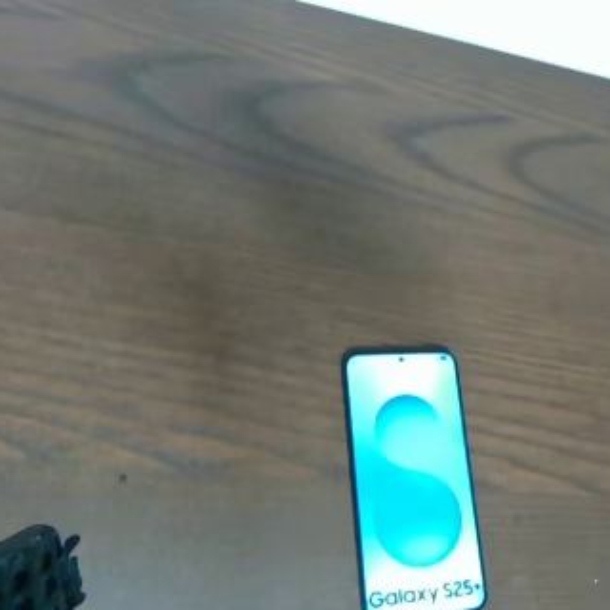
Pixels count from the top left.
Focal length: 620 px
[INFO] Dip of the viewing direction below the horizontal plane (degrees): 67°
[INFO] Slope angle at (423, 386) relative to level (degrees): 2°
